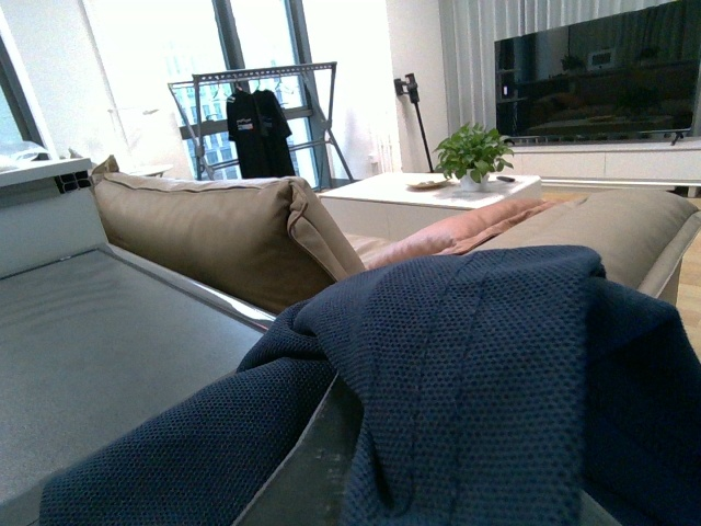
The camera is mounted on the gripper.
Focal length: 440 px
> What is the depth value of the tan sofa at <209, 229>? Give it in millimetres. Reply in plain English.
The range from the camera to the tan sofa at <209, 229> is 679 mm.
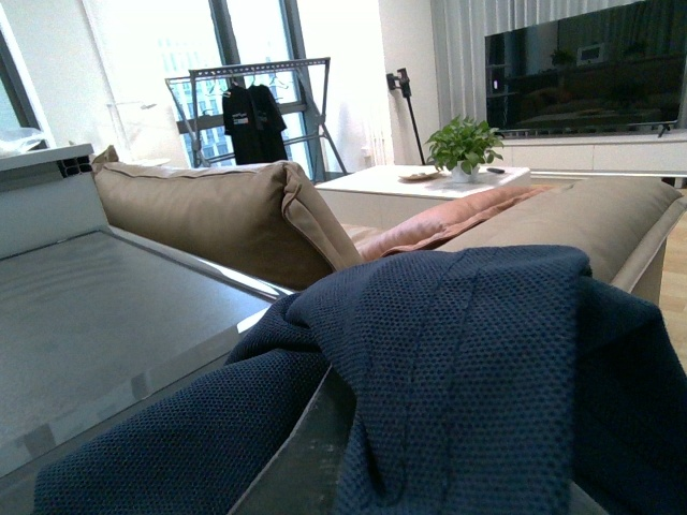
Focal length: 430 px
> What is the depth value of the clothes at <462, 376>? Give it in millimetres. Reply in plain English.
The range from the camera to the clothes at <462, 376> is 60 mm.
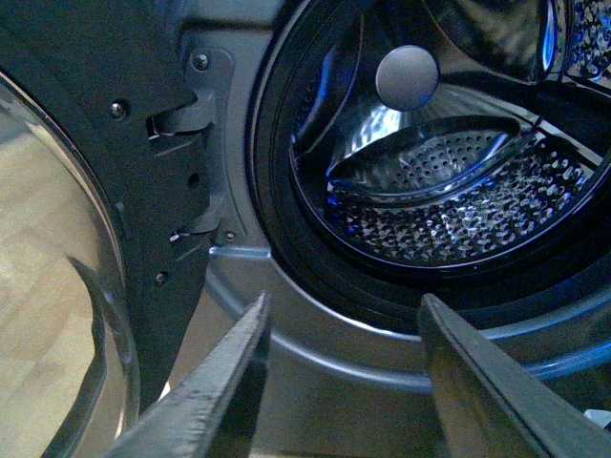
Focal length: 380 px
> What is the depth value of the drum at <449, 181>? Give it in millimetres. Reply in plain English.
The range from the camera to the drum at <449, 181> is 784 mm.
